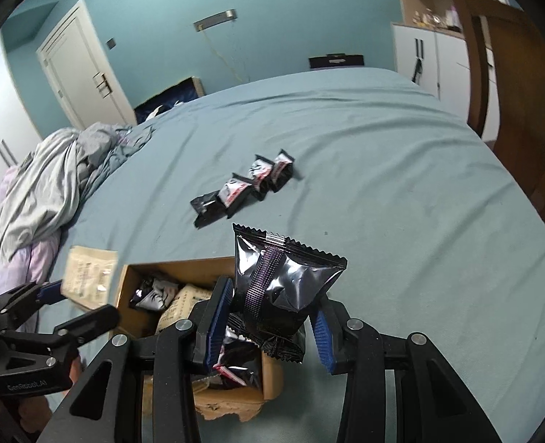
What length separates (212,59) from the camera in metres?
1.382

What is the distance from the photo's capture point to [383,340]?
0.070 metres

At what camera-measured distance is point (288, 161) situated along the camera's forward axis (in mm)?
339

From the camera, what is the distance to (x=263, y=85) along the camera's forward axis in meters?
0.759

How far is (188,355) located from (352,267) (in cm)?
21.7

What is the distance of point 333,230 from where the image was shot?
0.281m

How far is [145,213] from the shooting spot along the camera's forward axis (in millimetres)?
397

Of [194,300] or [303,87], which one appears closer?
[194,300]

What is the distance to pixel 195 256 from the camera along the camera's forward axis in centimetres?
30.4

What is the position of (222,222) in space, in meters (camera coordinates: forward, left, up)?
(0.334, 0.075, -0.001)

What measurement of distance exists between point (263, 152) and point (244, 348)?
14.05 inches

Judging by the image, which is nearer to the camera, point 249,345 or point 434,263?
point 249,345

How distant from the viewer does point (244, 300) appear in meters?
0.099

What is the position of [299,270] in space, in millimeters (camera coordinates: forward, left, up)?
(95, -12, -21)

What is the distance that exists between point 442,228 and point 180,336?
310 millimetres

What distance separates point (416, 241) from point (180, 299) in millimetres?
293

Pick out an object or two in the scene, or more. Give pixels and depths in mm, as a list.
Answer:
- black foil packet (279,281): 95 mm
- bed (395,197): 287 mm

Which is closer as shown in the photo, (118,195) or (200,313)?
(200,313)
